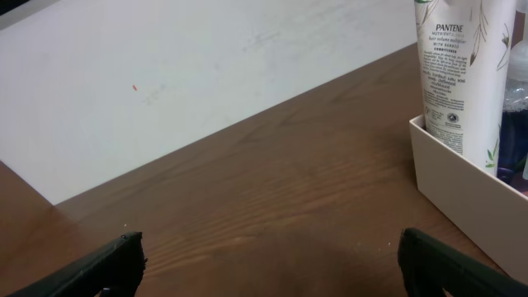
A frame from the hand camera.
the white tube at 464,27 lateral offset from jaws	Right 12cm
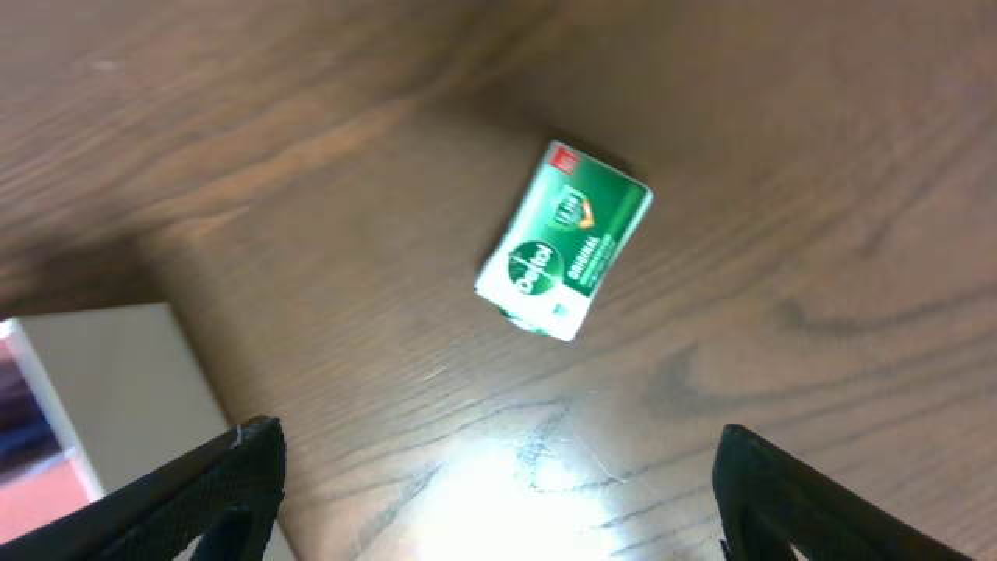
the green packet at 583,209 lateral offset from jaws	Right 4cm
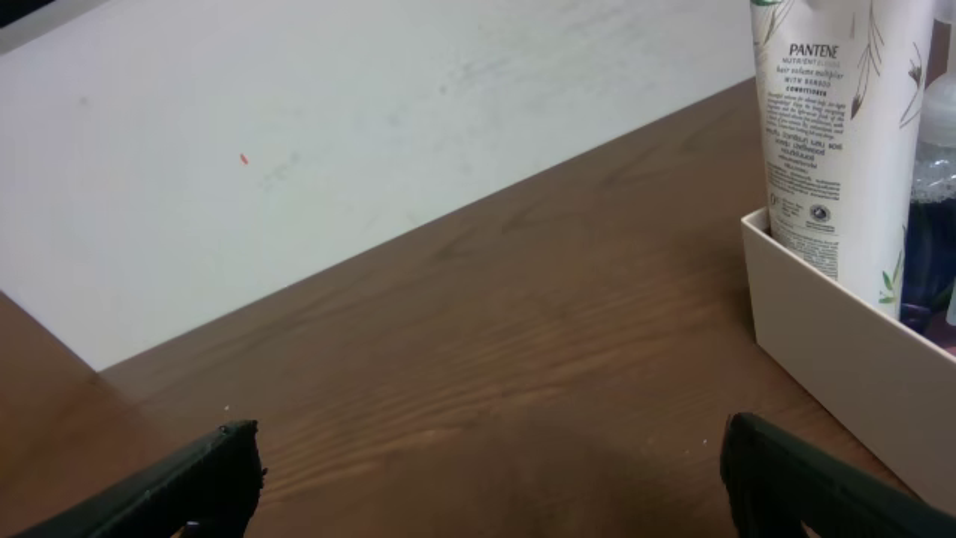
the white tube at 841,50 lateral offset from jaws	Right 12cm
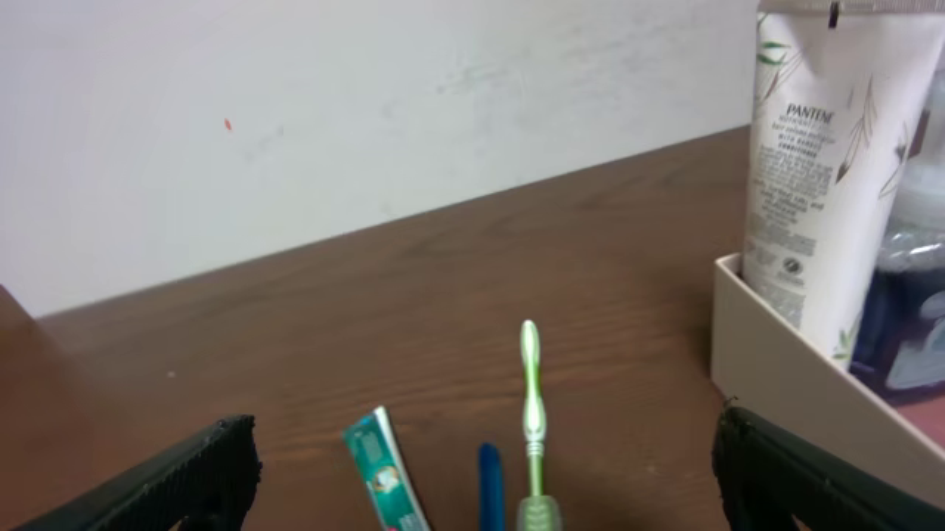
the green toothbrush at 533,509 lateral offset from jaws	Right 3cm
